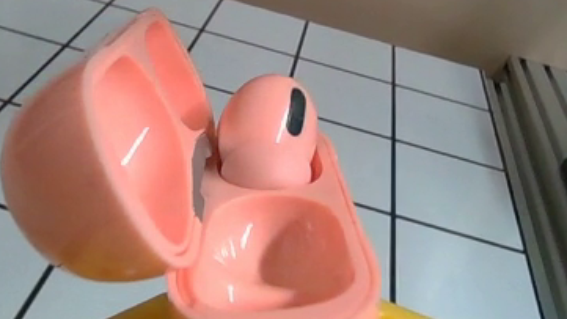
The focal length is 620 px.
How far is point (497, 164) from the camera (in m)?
0.538
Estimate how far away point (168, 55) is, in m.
0.096
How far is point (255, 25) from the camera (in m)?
0.665
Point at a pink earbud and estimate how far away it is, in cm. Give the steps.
Location: (267, 126)
Edge pixels: (217, 132), (316, 132)
Size in pixels = 316 - 217 = 99 px
Real size ≈ 1.5 cm
Distance = focal length · real size / size in pixels = 620 · 1.5 / 99 = 9.4 cm
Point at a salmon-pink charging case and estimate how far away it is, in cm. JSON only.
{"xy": [272, 274], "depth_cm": 6.8}
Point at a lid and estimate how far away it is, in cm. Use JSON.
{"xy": [96, 156], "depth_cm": 5.2}
